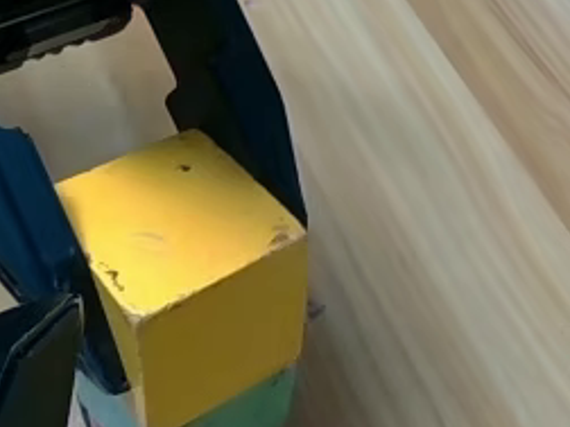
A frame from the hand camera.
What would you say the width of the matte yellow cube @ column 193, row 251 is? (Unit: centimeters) 4.3
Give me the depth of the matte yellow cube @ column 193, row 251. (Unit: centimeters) 17.7
